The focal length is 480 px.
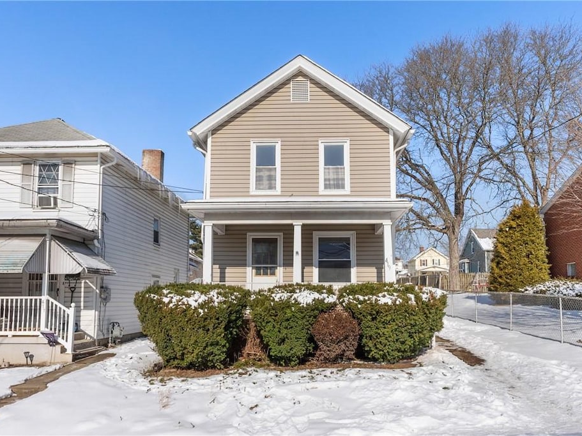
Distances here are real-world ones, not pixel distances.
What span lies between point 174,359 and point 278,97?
7.97 m

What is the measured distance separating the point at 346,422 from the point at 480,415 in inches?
73.2

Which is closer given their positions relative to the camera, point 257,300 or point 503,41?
point 257,300

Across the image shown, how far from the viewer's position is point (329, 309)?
9.68 m

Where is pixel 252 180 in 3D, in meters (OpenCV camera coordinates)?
(-1.08, -1.06, 13.59)

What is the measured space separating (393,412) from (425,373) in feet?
7.32

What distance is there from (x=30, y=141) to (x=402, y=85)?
22.2 meters

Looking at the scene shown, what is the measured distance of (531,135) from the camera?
26556mm

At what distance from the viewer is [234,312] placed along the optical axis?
382 inches

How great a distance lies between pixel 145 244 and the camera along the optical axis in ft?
58.5

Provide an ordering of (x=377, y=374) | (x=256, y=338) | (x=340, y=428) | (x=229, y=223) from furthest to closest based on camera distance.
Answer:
1. (x=229, y=223)
2. (x=256, y=338)
3. (x=377, y=374)
4. (x=340, y=428)

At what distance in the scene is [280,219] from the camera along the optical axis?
12.4 m

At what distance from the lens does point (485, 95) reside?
2766 cm

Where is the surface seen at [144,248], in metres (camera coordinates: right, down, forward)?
(-5.34, 1.09, 17.63)

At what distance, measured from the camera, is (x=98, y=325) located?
1391 cm

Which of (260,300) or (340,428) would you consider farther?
(260,300)

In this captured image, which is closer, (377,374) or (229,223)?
(377,374)

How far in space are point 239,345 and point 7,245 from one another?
20.7 ft

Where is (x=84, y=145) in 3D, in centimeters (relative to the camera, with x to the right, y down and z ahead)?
(-593, -209, 1393)

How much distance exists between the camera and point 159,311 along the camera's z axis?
944 centimetres

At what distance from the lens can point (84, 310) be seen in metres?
13.7

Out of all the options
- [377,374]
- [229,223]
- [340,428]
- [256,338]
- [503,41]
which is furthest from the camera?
[503,41]

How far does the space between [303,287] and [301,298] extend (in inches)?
15.7
